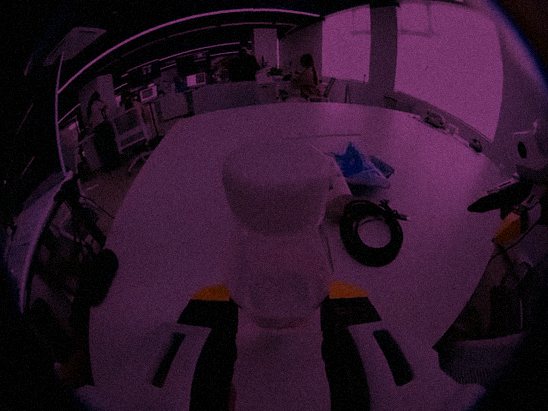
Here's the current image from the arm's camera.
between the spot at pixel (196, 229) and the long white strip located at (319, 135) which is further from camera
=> The long white strip located at (319, 135)
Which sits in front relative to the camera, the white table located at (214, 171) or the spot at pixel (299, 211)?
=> The spot at pixel (299, 211)
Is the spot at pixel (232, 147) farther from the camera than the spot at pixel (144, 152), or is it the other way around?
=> The spot at pixel (144, 152)
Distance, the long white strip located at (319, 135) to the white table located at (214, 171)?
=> 35.0 cm
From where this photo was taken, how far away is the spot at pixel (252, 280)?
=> 7.6 cm
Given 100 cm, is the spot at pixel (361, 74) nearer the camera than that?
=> No
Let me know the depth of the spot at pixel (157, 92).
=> 216.7 cm
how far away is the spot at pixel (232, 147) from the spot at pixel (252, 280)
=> 45.5 cm
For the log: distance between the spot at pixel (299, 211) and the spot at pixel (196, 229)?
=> 23.7 cm
